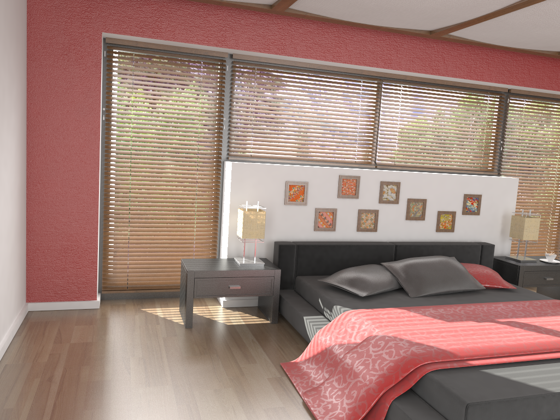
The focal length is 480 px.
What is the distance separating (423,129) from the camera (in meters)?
4.73

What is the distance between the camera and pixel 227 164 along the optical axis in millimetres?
4045

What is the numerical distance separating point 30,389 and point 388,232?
10.1ft

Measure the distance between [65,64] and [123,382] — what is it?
230cm

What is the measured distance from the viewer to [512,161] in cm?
510

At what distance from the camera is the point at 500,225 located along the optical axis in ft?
15.8

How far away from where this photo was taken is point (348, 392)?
7.94ft

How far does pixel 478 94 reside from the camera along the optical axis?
4933 mm

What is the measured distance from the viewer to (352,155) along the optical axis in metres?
4.51

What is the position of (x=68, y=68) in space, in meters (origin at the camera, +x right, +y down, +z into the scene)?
(-1.54, -1.03, 3.54)

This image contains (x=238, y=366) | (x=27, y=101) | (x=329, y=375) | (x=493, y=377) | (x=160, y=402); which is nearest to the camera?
(x=493, y=377)

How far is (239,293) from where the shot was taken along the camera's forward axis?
3.60m

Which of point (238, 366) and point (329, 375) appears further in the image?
point (238, 366)

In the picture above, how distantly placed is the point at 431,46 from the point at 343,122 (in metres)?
1.06

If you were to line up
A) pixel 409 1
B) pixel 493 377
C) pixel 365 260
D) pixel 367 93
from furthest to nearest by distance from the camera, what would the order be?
pixel 367 93 > pixel 365 260 > pixel 409 1 > pixel 493 377

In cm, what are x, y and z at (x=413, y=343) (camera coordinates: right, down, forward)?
(69, 69, 251)

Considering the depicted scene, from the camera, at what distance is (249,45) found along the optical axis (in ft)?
12.9

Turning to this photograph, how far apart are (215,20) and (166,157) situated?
1.17 meters

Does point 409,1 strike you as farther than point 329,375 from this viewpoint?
Yes

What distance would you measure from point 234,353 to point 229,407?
67cm

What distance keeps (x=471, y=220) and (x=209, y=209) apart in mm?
2509

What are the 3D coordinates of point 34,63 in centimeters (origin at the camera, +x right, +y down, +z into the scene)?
(-176, -105, 347)
